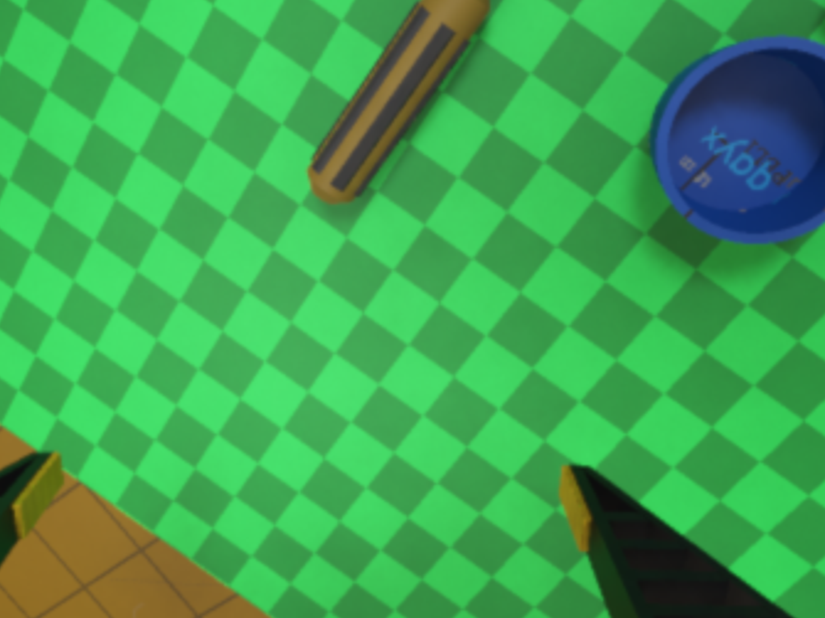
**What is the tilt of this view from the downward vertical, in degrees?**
approx. 21 degrees

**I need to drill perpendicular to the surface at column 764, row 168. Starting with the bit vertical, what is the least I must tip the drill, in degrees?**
approx. 0 degrees

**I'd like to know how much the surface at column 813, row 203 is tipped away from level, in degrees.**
approx. 86 degrees

